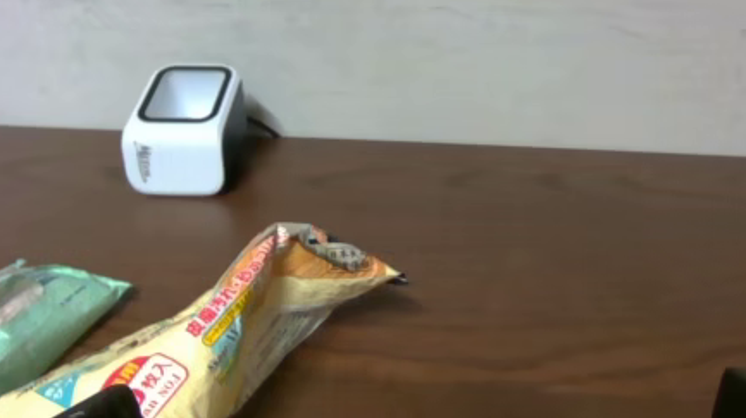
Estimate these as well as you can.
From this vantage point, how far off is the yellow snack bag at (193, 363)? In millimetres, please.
Approx. 235 millimetres.
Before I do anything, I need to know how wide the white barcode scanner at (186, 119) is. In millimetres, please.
Approx. 101 millimetres.
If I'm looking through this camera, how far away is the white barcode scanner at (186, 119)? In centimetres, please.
Approx. 48.5 centimetres.
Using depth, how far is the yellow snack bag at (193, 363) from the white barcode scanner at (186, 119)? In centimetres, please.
Approx. 31.1 centimetres.
